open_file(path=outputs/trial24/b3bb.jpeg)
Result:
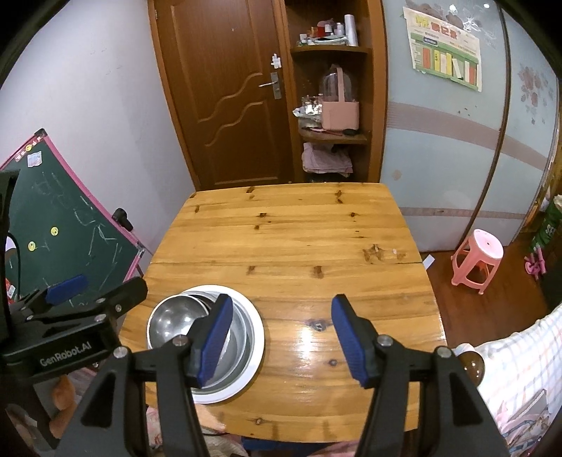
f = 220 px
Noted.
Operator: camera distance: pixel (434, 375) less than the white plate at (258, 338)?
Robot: Yes.
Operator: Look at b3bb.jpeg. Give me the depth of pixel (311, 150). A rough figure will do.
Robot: 1.24 m.
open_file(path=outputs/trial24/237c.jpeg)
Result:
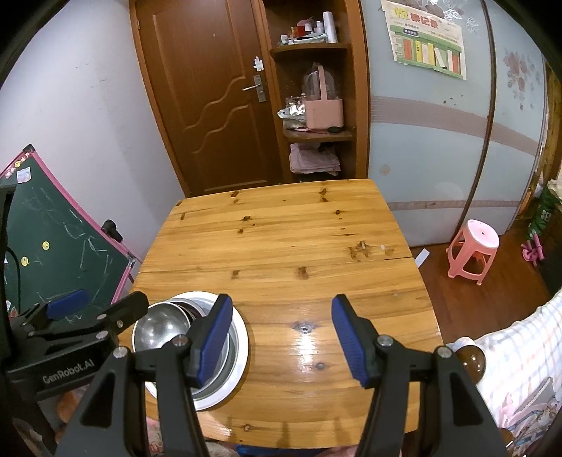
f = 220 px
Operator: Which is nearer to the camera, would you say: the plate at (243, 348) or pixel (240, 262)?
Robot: The plate at (243, 348).
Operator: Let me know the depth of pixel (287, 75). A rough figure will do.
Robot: 1.05 m.
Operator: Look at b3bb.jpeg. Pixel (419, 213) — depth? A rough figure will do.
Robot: 1.01 m.
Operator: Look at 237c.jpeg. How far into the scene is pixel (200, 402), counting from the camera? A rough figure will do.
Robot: 0.24 m.
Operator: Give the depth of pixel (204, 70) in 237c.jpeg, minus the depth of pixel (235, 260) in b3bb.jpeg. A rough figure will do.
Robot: 0.55 m.
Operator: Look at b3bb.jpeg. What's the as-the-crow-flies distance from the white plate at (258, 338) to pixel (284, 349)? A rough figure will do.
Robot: 0.05 m.
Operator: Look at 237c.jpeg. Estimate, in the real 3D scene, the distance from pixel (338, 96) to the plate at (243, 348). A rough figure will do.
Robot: 1.01 m.
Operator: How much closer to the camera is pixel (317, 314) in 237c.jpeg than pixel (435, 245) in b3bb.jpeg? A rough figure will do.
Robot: 0.82 m.
